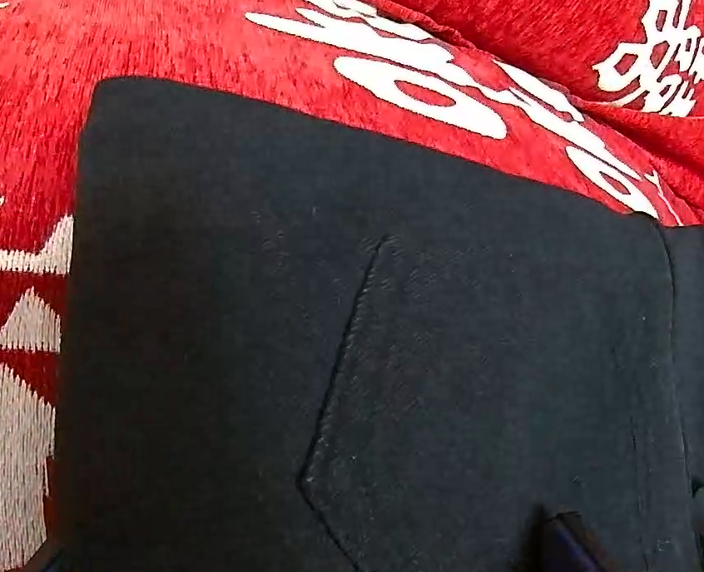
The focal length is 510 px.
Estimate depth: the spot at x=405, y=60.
33.4 cm
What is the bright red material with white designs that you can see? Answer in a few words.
Patterned upholstery fabric
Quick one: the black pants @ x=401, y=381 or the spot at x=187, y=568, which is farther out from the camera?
the black pants @ x=401, y=381
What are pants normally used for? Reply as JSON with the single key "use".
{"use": "worn to cover the legs and lower body"}
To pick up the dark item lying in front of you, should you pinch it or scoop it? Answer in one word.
Pinch
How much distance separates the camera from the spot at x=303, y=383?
9.6 cm
